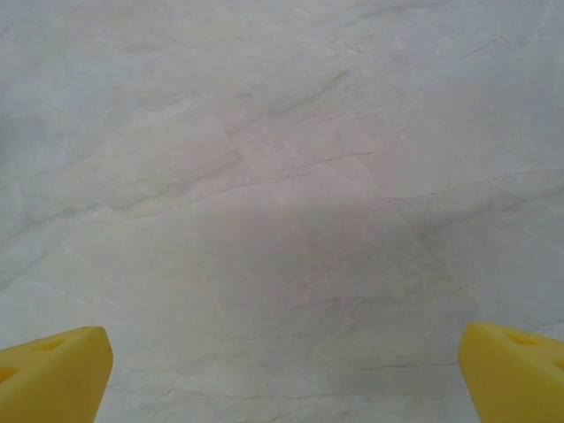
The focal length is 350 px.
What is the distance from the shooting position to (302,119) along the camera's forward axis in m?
0.230

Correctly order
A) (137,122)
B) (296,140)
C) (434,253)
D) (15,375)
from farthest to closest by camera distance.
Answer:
(137,122)
(296,140)
(434,253)
(15,375)

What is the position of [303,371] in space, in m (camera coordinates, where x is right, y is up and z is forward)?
(0.010, -0.076, 0.164)

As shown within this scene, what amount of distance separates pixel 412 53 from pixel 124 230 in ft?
0.739

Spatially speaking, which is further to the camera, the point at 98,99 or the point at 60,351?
the point at 98,99

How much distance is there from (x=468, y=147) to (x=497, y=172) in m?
0.021

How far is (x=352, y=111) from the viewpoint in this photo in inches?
8.89

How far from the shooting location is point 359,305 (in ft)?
0.567

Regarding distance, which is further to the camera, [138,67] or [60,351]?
[138,67]

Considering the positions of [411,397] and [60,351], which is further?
[411,397]

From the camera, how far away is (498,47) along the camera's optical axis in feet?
0.749

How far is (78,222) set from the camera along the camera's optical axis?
226 millimetres

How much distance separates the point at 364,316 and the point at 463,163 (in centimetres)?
10.4

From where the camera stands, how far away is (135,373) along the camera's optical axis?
0.178 metres

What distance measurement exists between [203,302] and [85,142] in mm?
162

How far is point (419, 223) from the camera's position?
0.186m

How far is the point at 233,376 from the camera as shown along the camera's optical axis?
169 mm

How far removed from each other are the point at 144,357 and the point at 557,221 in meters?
0.222

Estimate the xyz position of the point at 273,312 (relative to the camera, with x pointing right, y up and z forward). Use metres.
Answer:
(-0.005, -0.052, 0.179)

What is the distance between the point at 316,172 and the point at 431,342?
110 millimetres

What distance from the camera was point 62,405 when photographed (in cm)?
7.5

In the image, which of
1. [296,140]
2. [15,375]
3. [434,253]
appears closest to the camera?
[15,375]

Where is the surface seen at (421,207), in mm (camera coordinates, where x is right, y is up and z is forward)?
(76, 2, 190)
